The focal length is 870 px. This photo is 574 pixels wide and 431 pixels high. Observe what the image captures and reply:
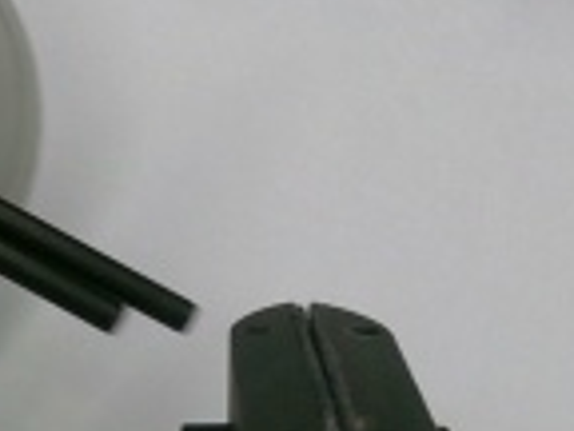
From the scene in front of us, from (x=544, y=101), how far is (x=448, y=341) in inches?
3.10

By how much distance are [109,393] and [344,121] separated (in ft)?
0.295

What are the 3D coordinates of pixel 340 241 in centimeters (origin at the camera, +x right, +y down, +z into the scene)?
(1.2, 0.6, 19.4)

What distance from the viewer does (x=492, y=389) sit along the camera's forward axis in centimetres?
18.2

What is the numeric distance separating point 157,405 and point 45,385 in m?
0.022

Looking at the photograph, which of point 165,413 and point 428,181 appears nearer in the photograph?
point 165,413

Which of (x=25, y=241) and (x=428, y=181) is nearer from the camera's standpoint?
(x=25, y=241)

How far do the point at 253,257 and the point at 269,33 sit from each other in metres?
0.066

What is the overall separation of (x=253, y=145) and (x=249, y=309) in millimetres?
43

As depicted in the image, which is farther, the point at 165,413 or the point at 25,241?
the point at 165,413

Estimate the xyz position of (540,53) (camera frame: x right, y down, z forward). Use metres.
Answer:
(0.067, -0.042, 0.242)

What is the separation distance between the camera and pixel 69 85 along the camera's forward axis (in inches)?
7.89

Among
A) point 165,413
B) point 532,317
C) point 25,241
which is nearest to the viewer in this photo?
point 25,241

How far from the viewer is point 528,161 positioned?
220 mm

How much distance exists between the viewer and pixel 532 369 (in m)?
0.187

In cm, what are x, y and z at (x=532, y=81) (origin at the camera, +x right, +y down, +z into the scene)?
(6.3, -3.4, 23.5)

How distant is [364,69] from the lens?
225mm

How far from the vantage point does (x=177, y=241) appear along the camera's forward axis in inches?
7.24

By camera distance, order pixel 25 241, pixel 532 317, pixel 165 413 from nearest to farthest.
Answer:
pixel 25 241 → pixel 165 413 → pixel 532 317

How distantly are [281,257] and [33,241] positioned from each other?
0.266ft

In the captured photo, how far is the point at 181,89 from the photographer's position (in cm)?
20.7

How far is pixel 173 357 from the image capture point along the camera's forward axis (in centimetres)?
16.9

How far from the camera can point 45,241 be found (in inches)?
4.48
